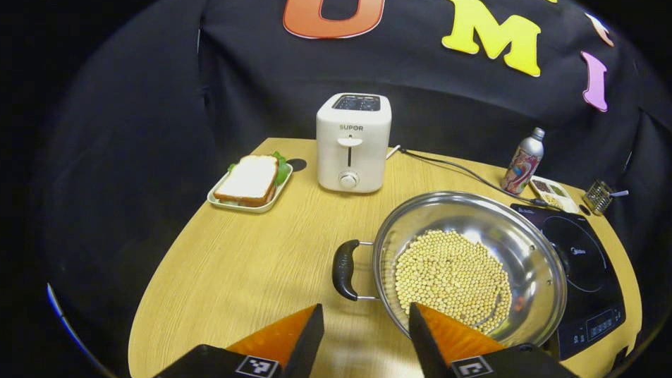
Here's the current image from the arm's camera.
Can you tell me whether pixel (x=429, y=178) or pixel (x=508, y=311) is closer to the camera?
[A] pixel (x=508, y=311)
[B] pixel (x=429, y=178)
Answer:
[A] pixel (x=508, y=311)
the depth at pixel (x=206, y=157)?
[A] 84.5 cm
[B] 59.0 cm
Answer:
[B] 59.0 cm
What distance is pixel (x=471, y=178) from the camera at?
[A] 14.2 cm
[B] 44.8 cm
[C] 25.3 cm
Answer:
[B] 44.8 cm
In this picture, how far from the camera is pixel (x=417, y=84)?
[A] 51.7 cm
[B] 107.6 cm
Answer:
[A] 51.7 cm
